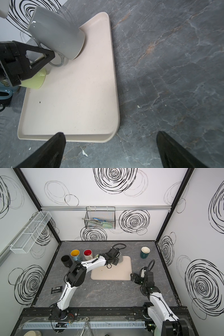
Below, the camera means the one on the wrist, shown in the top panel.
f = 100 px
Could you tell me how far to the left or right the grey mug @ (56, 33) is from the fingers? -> 12.1 cm to the left
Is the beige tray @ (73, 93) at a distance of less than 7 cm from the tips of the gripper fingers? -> nope
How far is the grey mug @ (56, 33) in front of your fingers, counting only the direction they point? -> roughly 16.8 cm
